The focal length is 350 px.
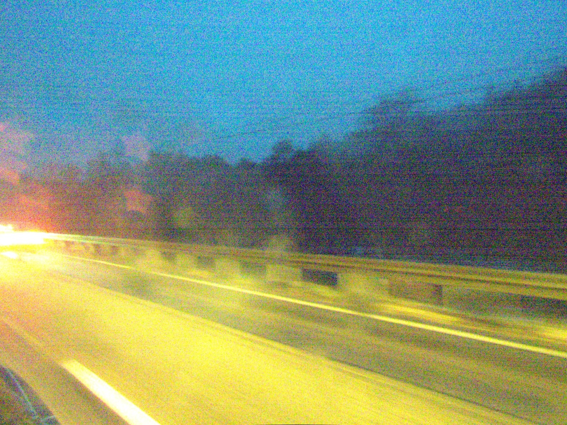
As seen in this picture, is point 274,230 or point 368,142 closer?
point 368,142

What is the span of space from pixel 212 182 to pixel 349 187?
37.9 meters

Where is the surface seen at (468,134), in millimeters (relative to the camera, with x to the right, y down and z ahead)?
(15255, -6260, 28484)

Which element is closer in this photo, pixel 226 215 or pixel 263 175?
pixel 226 215

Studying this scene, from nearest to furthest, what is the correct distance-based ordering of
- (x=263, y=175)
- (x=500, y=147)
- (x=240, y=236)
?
(x=500, y=147), (x=240, y=236), (x=263, y=175)

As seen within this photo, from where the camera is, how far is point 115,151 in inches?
930

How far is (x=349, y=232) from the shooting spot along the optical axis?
33275 millimetres

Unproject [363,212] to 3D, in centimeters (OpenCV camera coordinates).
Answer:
(777, -1, 3396)

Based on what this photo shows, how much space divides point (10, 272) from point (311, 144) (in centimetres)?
5862

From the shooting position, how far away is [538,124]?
24385mm

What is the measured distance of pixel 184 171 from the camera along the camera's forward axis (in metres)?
78.8

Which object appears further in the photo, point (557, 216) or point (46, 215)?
point (46, 215)

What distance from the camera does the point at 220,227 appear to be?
1649 inches

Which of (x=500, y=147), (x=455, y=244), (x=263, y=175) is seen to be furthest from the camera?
(x=263, y=175)

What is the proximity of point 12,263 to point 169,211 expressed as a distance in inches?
1208

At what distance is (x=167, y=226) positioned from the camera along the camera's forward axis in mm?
50604

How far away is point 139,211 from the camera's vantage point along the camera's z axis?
153 feet

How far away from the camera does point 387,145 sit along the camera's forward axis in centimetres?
2859

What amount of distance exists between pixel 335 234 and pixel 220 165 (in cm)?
3992

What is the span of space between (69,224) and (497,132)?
208ft

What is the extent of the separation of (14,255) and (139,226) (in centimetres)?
3422

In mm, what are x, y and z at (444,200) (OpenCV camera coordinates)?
(16063, -1151, 34463)

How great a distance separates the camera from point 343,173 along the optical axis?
33.6 metres
